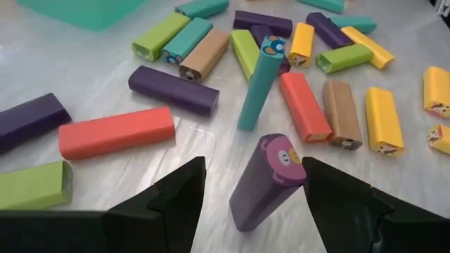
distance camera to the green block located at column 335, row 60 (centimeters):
25.2
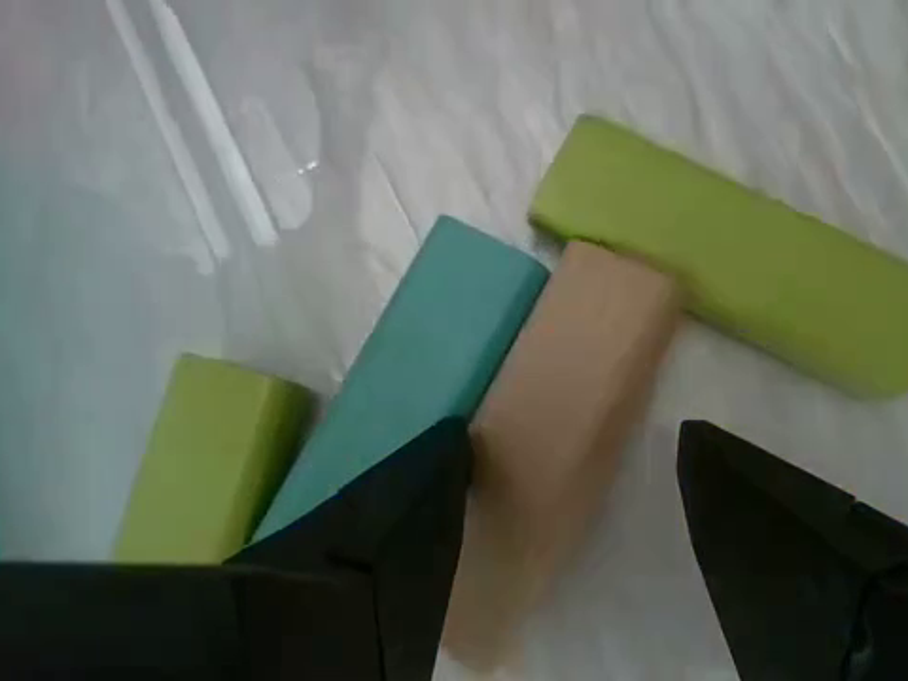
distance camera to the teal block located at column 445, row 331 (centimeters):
10.9
